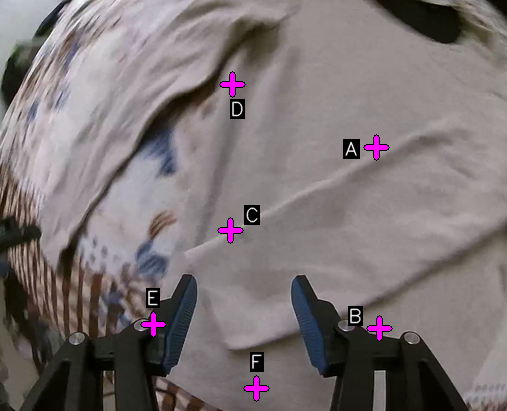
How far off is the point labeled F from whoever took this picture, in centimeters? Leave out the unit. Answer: 14.5
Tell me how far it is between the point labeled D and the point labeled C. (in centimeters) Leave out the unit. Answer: 12.3
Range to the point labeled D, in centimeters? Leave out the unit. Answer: 17.9
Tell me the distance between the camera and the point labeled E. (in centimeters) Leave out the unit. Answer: 7.0
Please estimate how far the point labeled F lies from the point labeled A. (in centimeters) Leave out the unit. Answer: 20.7
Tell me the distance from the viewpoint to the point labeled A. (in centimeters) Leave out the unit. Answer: 14.5
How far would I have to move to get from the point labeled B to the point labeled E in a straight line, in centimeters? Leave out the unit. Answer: 14.1
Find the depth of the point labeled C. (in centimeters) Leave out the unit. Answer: 16.8
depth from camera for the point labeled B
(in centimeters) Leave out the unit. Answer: 12.5
